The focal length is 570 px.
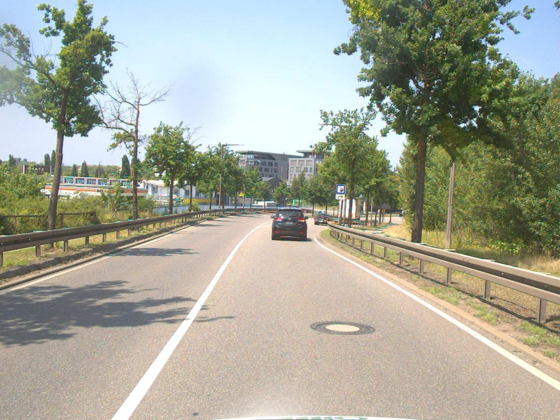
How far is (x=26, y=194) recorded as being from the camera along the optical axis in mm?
27689

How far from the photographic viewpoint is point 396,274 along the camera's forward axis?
13.2 metres

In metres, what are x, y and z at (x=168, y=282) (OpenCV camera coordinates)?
(-2.25, 1.40, 11.51)

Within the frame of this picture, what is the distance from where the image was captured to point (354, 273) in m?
13.8

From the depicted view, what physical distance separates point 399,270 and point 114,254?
8.52 metres

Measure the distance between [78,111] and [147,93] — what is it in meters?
12.3

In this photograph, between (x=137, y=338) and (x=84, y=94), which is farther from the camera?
(x=84, y=94)

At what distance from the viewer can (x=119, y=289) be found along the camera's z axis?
406 inches

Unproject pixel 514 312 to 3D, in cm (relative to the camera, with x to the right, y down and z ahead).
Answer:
(345, 144, 826)

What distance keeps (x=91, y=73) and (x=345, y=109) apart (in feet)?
48.7

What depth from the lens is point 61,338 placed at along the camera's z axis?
6.53m

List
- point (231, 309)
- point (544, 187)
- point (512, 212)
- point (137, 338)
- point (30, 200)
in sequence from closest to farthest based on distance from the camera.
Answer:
point (137, 338) → point (231, 309) → point (544, 187) → point (512, 212) → point (30, 200)

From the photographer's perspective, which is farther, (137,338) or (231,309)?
(231,309)

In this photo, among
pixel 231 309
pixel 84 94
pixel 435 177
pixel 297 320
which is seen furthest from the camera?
pixel 435 177

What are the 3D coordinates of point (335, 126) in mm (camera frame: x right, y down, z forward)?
(2760, -3955, 28081)

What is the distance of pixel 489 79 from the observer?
15092 millimetres

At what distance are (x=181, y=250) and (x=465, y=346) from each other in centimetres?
1402

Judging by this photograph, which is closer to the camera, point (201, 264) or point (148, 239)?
point (201, 264)

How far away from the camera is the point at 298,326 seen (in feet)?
24.2

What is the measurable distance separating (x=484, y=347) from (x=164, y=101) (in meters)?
24.4

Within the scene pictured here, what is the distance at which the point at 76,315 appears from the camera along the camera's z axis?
7.91 meters

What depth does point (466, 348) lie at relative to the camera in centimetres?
628

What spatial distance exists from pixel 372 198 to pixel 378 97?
55.2 metres
